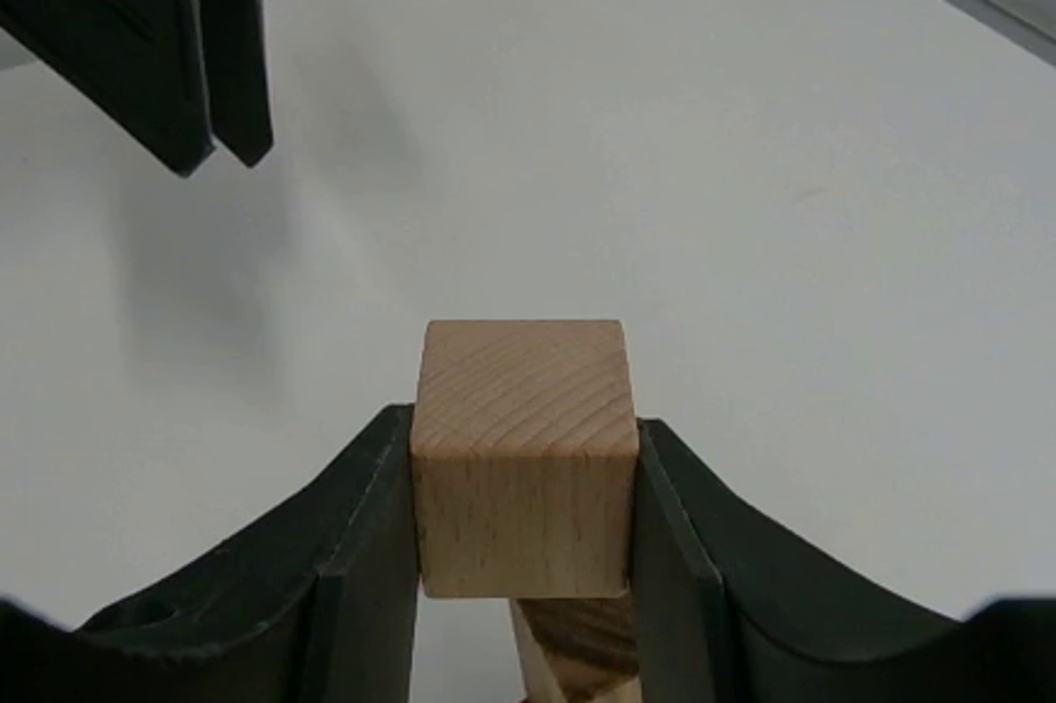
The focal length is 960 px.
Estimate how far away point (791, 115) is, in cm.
50.0
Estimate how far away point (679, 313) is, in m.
0.40
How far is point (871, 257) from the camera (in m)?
0.42
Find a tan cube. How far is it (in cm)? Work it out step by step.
Position in the image: (525, 416)
Edges: (525, 323), (525, 596)
Size in the image = 596 − 323 = 273 px
Actual size ≈ 4.0 cm
Depth = focal length × actual size / size in the image = 960 × 4.0 / 273 = 14.1 cm
